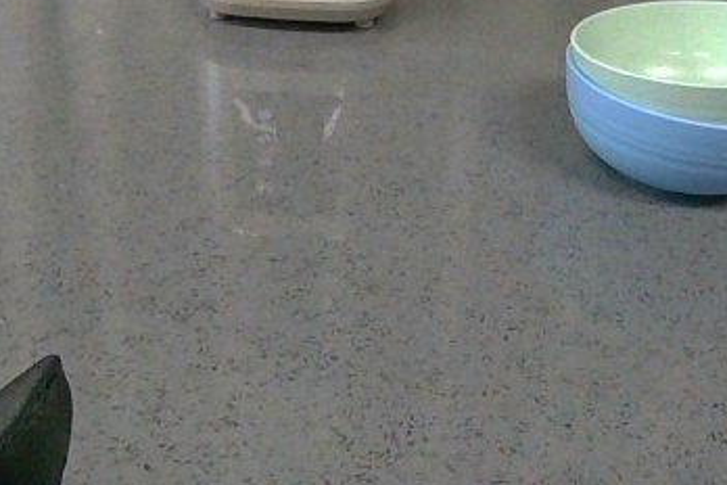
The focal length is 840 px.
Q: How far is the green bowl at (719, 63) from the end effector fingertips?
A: Around 43.0 cm, I'd say.
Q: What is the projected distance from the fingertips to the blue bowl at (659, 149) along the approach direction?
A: The blue bowl at (659, 149): 27.8 cm.
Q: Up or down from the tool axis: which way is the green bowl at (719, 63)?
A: You'd move down.
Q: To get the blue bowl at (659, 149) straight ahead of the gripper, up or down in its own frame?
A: It's down.
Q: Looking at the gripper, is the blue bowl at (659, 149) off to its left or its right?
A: I'm going with right.
